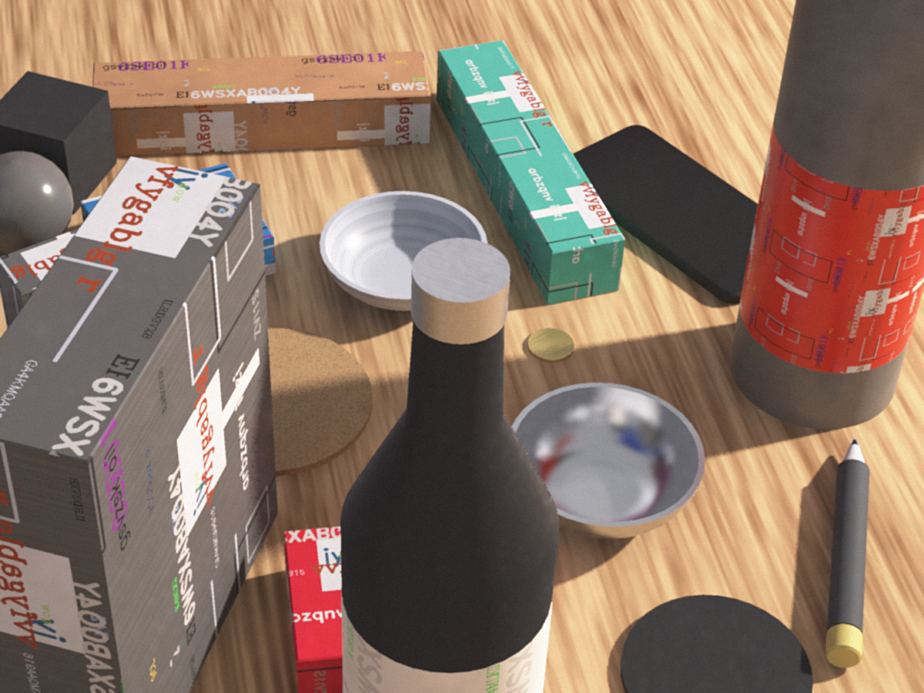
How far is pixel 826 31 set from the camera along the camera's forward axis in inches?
31.13

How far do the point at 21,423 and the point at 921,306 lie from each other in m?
0.551

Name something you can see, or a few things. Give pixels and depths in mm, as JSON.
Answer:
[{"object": "bowl", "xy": [611, 457], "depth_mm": 909}, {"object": "phone", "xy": [674, 207], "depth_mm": 1049}]

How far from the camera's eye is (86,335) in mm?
671

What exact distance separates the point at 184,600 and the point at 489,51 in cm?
46.5

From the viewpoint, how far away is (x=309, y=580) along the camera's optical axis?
814mm

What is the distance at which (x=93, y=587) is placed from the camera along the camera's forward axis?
0.673 m

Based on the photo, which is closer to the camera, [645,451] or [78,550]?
[78,550]

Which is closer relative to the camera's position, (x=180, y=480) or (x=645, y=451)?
(x=180, y=480)

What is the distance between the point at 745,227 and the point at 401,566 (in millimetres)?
491

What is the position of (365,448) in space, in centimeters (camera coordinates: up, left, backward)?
(-5.1, 4.8, -91.3)

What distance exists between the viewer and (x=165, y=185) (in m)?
0.738

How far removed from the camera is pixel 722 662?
818mm

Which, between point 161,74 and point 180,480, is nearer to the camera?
point 180,480

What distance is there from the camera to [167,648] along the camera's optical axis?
2.483ft

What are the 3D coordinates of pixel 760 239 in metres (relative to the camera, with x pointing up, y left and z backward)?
(0.053, -0.146, -0.892)

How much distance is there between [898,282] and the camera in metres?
0.872
